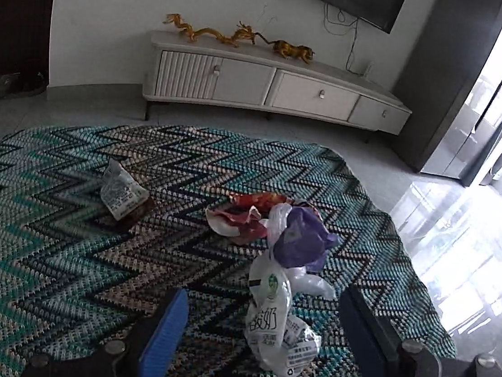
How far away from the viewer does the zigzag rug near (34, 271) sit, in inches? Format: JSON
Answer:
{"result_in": 7.2}
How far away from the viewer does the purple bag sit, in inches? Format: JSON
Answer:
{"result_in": 8.5}
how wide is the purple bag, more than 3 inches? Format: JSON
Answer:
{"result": false}
